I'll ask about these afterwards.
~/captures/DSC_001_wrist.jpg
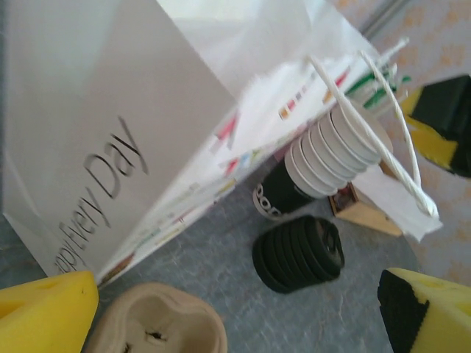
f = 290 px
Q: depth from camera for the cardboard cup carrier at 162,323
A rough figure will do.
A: 25 cm
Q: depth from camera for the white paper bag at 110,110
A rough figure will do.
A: 11 cm
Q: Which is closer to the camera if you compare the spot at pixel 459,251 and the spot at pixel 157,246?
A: The spot at pixel 157,246
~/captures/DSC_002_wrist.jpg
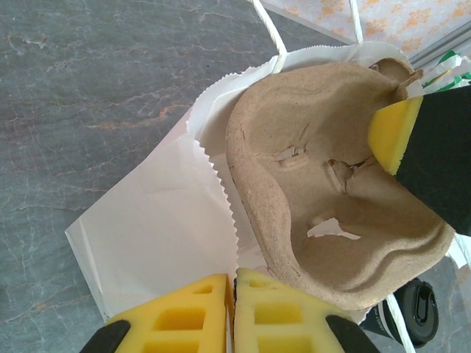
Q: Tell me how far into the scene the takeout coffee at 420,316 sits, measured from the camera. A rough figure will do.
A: 36 cm
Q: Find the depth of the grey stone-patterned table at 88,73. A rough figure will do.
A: 37 cm
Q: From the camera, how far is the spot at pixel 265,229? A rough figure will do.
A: 11 cm
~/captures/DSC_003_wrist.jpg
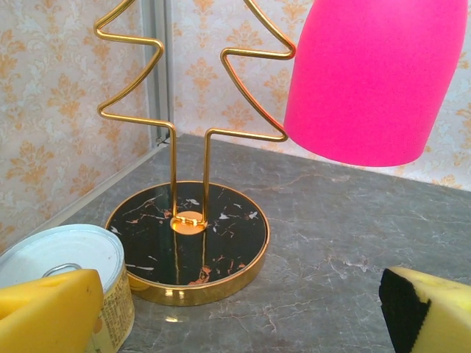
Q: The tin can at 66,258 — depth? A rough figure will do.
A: 18 cm
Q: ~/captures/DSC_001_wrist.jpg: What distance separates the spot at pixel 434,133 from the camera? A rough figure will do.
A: 29 cm
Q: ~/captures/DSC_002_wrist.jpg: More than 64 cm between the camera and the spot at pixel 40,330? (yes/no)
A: No
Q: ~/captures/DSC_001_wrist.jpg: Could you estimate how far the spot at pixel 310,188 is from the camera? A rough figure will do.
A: 38 cm
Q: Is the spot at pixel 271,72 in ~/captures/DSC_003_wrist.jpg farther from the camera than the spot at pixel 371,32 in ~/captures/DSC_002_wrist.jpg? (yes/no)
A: No
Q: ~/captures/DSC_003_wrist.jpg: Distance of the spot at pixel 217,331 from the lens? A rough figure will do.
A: 21 cm
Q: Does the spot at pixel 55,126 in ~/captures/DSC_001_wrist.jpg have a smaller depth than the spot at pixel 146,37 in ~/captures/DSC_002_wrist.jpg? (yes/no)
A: Yes
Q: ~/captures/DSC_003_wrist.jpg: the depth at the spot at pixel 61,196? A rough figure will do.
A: 38 cm
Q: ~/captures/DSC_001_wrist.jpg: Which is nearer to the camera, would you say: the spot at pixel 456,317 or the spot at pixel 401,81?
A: The spot at pixel 456,317
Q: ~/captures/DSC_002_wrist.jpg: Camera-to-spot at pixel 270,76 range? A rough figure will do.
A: 12 cm
